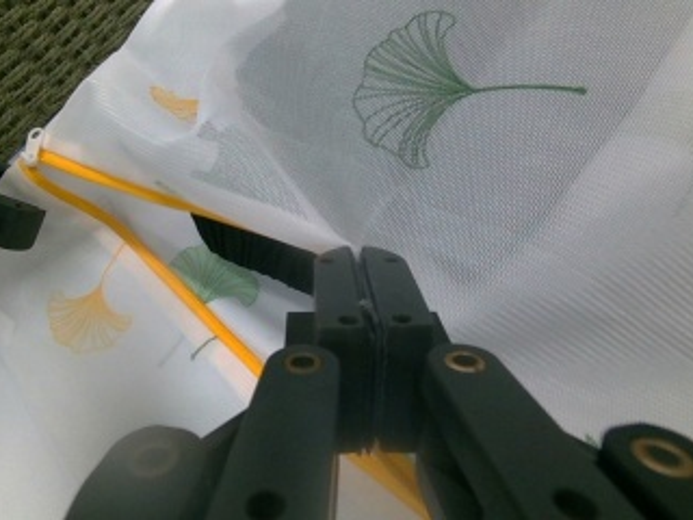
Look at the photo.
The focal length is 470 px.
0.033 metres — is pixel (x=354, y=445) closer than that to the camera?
No.
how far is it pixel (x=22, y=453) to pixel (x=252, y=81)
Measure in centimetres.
19.6
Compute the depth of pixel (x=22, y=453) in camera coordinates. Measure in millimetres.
199
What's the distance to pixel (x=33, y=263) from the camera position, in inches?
10.0
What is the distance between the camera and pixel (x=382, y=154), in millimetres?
221
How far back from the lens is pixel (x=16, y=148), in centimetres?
30.9
